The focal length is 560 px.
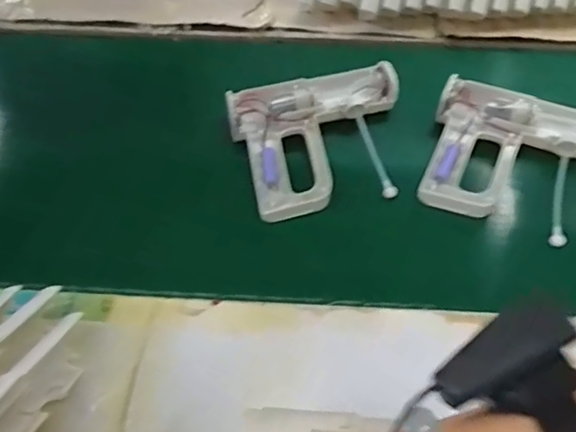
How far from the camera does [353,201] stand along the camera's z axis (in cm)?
66.4

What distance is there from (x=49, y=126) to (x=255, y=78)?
0.369 metres

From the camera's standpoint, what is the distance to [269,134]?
2.261 feet

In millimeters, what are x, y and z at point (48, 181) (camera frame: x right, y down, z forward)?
(-462, -68, 1093)

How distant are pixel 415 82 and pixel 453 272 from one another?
0.271 metres

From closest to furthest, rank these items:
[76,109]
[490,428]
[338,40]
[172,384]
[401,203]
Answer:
[490,428], [172,384], [401,203], [338,40], [76,109]

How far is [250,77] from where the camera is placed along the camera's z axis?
2.850 feet

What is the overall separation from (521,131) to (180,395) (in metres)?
0.488

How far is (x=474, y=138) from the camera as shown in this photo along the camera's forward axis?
668mm

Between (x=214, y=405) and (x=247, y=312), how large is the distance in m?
0.093

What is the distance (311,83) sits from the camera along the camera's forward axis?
715mm

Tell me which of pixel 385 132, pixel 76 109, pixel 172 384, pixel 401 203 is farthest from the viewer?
pixel 76 109

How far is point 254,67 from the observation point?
864 mm

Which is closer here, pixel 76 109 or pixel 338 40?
pixel 338 40

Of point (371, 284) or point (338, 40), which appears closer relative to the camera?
point (371, 284)

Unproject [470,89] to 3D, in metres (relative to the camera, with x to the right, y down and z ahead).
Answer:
(0.237, -0.164, 0.719)

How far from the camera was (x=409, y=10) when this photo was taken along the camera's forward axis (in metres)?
0.775

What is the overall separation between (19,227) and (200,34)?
60.8 centimetres

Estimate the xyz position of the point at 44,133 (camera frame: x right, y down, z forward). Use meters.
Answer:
(-0.414, -0.141, 0.960)

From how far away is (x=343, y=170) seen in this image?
665 mm

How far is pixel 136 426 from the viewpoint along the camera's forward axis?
533 millimetres

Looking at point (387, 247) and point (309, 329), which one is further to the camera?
point (387, 247)

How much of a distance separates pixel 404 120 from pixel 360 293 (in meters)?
0.242
